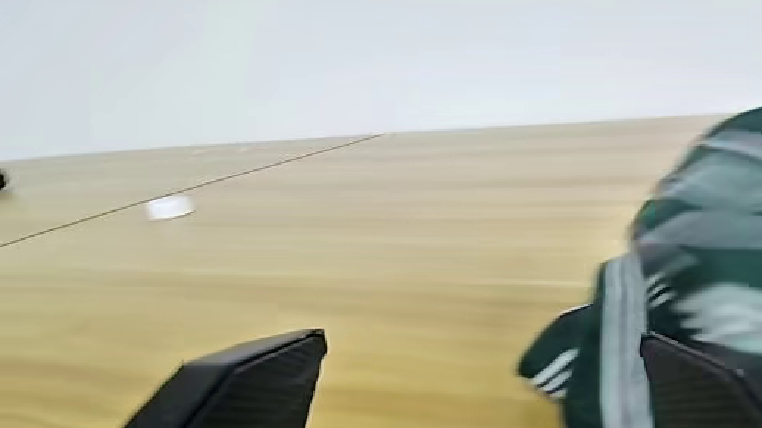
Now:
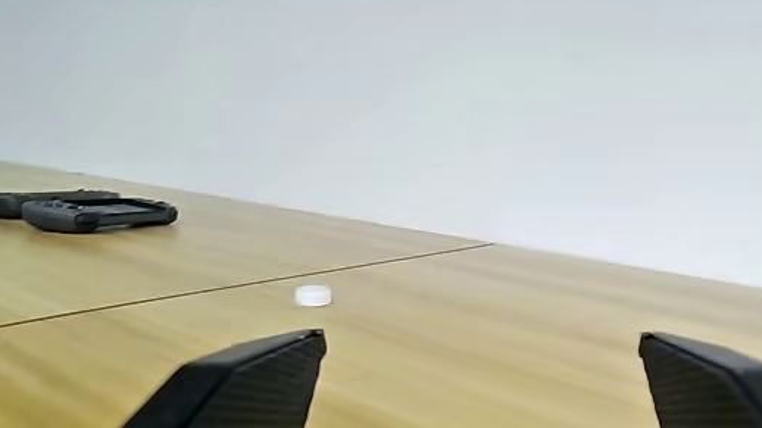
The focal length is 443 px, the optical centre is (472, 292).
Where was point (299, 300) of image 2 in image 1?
[153, 214]
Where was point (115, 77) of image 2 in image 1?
out of view
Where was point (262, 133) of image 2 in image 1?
[88, 67]
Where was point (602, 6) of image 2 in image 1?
out of view
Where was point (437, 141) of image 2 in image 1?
[287, 29]
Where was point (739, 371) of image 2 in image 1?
on the gripper
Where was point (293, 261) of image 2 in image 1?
[153, 189]
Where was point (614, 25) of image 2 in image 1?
out of view
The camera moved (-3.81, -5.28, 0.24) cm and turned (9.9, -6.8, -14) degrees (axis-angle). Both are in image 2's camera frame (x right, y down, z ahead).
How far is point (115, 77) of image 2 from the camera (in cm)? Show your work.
Match in image 1: out of view, so can't triangulate
Depth by eye ≈ 81.5 cm
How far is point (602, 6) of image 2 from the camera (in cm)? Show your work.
Match in image 1: out of view, so can't triangulate
Depth by eye ≈ 50.7 cm
